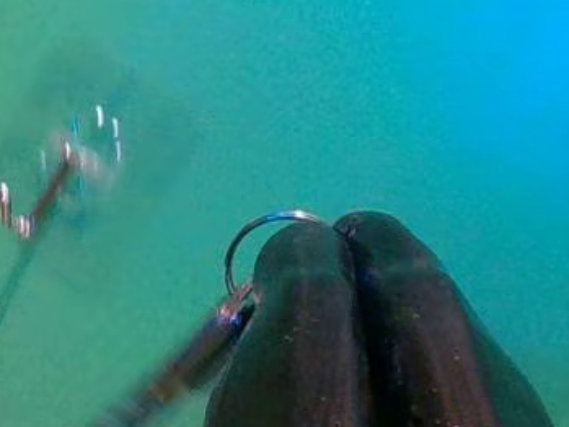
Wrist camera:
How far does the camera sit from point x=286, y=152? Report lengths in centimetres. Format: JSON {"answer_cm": 14.3}
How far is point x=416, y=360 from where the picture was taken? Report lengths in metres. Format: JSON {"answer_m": 0.066}
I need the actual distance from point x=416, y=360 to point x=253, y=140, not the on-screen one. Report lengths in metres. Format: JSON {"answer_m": 0.089}
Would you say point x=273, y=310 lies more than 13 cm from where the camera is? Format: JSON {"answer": false}
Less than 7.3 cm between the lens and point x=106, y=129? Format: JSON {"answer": false}
